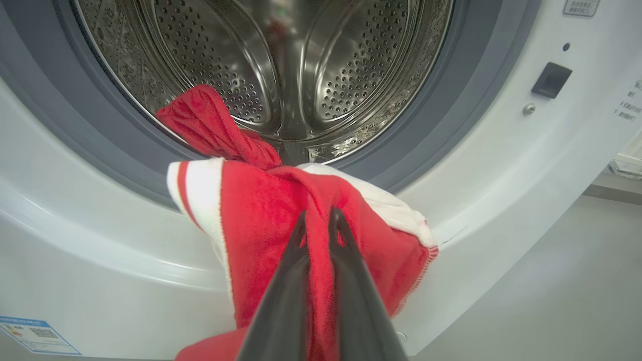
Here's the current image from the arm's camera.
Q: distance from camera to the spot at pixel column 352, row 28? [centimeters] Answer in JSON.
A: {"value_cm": 41.5}
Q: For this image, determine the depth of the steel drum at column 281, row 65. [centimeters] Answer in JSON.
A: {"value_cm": 43.9}
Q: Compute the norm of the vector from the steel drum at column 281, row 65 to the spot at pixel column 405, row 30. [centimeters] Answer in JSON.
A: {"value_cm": 22.8}
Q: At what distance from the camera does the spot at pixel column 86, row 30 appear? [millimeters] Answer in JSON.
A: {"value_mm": 172}
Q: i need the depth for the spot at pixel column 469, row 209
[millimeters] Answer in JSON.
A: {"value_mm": 207}
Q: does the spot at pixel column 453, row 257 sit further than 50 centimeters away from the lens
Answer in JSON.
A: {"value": false}
